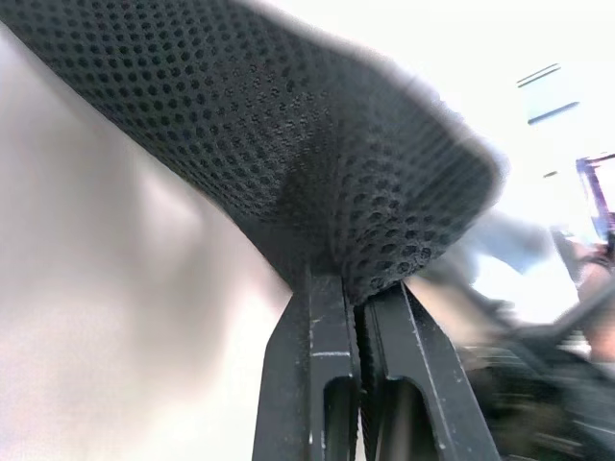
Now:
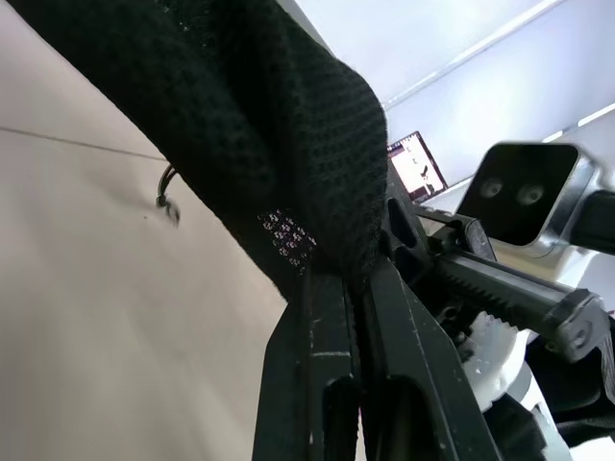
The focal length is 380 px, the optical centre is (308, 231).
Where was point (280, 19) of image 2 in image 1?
moved
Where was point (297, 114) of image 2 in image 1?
moved
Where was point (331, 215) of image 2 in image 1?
moved
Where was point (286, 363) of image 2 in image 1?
on the gripper
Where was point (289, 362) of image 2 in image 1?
on the gripper
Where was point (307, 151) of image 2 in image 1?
moved
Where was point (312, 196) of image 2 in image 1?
moved
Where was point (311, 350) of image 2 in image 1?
on the gripper
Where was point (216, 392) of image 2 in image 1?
hidden
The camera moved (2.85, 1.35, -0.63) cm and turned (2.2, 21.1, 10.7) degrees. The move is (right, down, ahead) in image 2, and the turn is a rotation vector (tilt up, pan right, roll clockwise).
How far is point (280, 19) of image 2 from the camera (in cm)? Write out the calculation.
Match in image 1: it moved, so can't triangulate
Depth: about 7.2 cm
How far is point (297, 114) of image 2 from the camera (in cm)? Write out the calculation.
Match in image 1: it moved, so can't triangulate
Depth: about 7.1 cm
